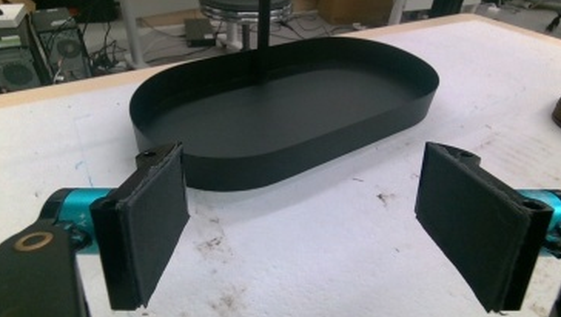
**The surface at [128, 26] further away than the surface at [31, 134]? Yes or no?**
Yes.

**Of the surface at [74, 62] and the tray seen at [285, 160], which one is farther from the camera?**
surface at [74, 62]

**The surface at [128, 276] is how far from the camera (millimeters)? Just the number.**
70

**Identify whichever of the surface at [108, 3] and the surface at [489, 160] lies farther from the camera.**
surface at [108, 3]

**how far away is the surface at [225, 83] from the camera in this shot
Answer in millimeters. Just the number.**
339

